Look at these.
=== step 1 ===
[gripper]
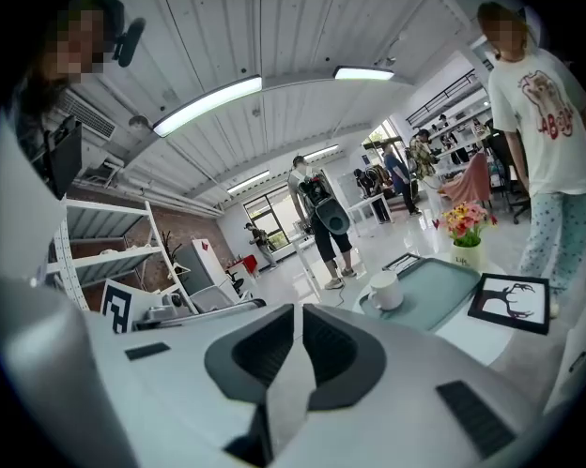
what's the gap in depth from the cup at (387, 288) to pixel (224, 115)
1.24m

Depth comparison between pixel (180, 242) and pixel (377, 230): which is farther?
pixel (377, 230)

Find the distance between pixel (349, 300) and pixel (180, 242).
3.05m

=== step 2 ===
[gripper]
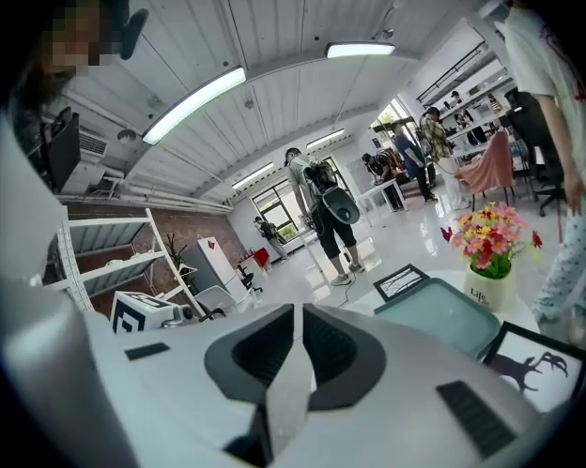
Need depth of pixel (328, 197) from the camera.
1.41m

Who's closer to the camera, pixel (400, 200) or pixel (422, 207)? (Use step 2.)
pixel (422, 207)

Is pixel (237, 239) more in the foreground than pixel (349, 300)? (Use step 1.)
nope

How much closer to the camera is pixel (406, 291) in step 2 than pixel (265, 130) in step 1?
2.01m

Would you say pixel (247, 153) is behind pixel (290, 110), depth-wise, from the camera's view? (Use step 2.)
yep

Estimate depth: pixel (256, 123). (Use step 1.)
2.03m

